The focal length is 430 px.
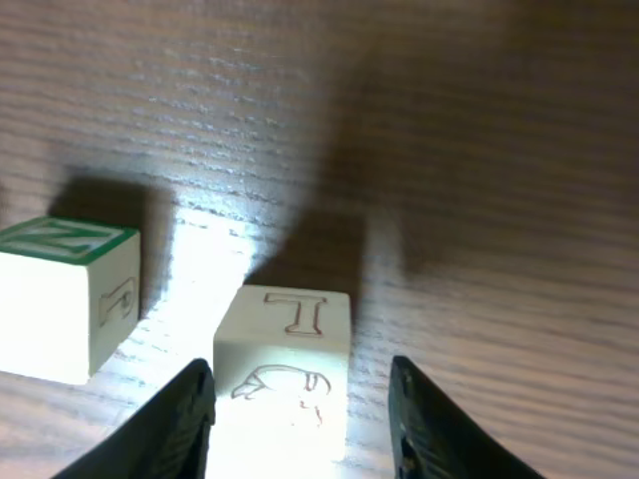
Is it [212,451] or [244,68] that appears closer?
[244,68]

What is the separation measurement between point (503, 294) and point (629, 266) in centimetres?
3.1

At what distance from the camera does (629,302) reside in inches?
4.60

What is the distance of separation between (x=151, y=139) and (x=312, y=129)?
1.65 inches

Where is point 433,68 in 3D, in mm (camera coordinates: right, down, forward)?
(27, -40, 102)

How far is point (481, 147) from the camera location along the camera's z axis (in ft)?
0.351

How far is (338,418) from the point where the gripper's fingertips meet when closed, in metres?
0.011

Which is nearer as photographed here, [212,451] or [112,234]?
[112,234]

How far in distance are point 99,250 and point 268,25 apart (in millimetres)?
67

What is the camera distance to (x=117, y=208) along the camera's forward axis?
0.116 m

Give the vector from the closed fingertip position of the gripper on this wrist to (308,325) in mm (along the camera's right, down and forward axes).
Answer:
(3, -15, 6)

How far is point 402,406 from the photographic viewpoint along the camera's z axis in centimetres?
8.9

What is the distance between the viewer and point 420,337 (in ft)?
0.402

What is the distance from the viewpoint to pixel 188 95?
4.18 inches

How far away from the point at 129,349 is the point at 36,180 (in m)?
0.056

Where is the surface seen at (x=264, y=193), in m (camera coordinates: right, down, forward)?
(-0.015, -0.012, 0.113)

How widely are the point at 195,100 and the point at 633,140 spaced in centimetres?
10.6

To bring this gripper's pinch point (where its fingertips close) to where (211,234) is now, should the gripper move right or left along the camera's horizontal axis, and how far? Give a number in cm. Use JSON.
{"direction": "left", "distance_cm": 2.4}

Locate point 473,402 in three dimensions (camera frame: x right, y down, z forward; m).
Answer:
(0.044, 0.047, 0.128)

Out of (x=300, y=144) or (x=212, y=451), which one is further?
(x=212, y=451)

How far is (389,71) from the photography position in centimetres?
10.3

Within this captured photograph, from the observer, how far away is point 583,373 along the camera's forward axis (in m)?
0.123

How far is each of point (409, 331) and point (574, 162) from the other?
0.059 m

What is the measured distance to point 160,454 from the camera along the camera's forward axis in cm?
6.4

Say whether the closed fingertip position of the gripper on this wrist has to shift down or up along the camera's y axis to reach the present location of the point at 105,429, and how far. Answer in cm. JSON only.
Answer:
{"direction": "down", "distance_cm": 2.8}
